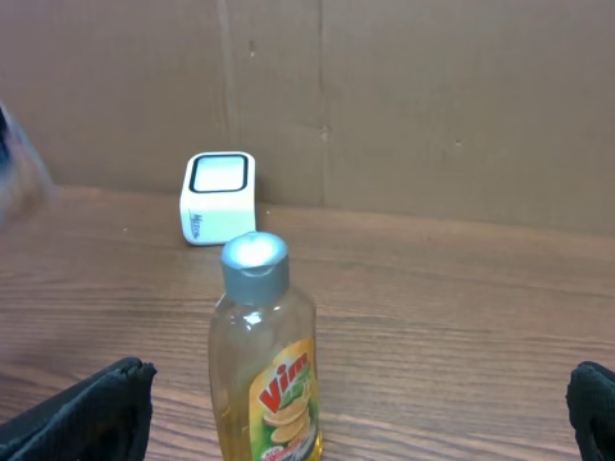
Camera-to-small white scanner range in centimeters? Answer in JSON.
Answer:
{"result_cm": 51.7}
What's the small white scanner's width in centimeters? Answer in JSON.
Answer:
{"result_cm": 8.8}
